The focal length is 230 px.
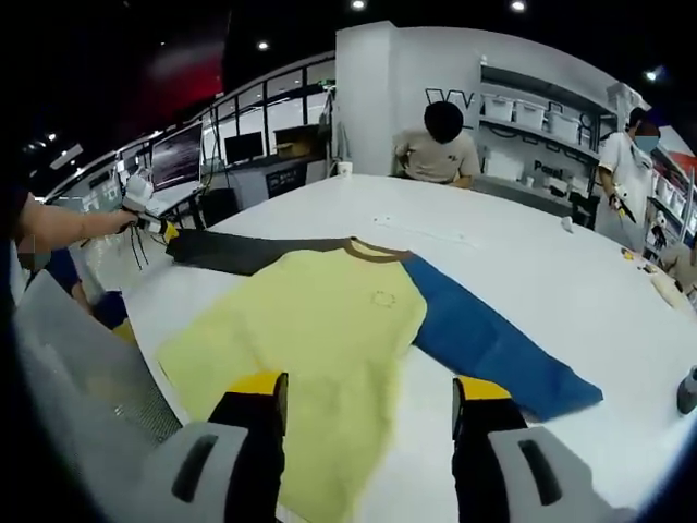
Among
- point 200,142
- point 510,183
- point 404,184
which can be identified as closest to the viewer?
point 200,142

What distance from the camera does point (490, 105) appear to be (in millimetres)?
1395

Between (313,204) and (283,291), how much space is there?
0.468 meters

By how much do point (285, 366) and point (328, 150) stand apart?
8.758ft

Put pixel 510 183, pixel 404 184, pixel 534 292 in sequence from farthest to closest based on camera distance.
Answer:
pixel 510 183 > pixel 404 184 > pixel 534 292

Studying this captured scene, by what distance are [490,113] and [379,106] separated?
1226mm

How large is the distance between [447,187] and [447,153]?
1.447 feet

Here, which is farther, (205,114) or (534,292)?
(205,114)

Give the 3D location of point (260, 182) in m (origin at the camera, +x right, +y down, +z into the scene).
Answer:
(-0.982, -0.903, 2.035)

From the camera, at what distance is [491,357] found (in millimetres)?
238

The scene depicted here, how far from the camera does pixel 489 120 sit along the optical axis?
1433 millimetres

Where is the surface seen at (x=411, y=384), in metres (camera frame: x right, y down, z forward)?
(0.056, 0.120, 0.224)

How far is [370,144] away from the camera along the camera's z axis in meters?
2.345

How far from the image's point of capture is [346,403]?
203mm

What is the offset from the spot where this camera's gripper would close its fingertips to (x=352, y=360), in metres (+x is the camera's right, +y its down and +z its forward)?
(-0.019, 0.044, 0.120)

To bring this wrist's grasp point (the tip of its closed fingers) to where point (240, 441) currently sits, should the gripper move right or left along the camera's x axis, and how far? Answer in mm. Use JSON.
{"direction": "left", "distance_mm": 49}

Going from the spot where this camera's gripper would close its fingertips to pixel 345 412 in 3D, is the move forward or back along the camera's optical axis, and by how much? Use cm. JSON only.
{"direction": "forward", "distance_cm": 6.8}

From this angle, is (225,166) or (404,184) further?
(225,166)

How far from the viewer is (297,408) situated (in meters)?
0.199

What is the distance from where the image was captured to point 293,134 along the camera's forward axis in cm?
293.9

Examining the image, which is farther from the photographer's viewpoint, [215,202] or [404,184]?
[215,202]

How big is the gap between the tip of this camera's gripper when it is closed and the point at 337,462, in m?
0.119

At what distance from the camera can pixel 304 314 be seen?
30.9 centimetres

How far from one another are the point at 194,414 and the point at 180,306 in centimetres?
22.7

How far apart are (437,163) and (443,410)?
1.398 metres

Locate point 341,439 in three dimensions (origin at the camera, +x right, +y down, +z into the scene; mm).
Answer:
(-16, 154, 171)

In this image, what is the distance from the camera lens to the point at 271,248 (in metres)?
0.476
